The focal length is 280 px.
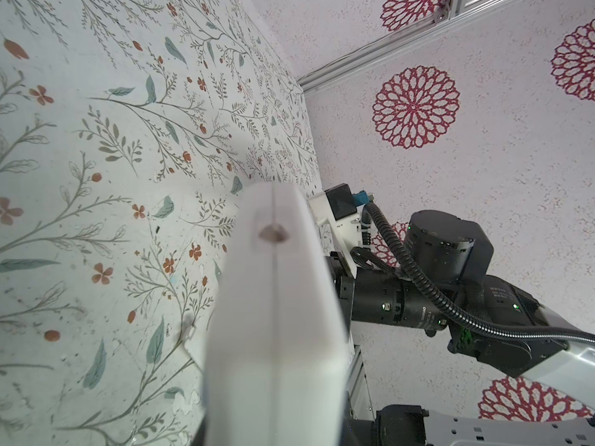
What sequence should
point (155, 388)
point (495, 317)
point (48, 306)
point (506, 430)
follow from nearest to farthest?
point (48, 306)
point (155, 388)
point (495, 317)
point (506, 430)

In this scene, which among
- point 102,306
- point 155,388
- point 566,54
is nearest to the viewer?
point 102,306

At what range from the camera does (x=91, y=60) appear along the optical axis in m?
0.20

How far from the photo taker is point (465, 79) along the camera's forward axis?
71.6 cm

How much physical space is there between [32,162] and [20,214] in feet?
0.10

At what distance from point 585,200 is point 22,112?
90.6cm

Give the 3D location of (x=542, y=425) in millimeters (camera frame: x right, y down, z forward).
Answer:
(311, 241, 390)

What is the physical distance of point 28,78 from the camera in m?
0.16

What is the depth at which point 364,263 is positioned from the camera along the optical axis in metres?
0.32

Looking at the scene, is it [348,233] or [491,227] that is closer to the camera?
[348,233]

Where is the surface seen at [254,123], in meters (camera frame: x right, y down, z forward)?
(-0.074, -0.158, 0.455)

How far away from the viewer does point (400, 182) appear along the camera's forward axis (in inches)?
30.21

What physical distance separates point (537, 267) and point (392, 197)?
33.4 centimetres

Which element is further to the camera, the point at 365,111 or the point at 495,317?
the point at 365,111

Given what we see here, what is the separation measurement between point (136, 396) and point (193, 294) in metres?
0.08

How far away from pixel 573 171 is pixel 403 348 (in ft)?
1.73

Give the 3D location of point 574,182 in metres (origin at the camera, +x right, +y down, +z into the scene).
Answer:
(0.587, -0.082, 0.639)

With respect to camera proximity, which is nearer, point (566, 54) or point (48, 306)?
point (48, 306)

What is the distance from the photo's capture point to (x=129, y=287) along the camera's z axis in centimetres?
19.4

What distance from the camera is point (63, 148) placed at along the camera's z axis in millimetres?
169

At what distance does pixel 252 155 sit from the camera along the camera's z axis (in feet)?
1.37

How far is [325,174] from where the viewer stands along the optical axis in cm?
84.2

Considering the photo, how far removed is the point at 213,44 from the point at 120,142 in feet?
0.80
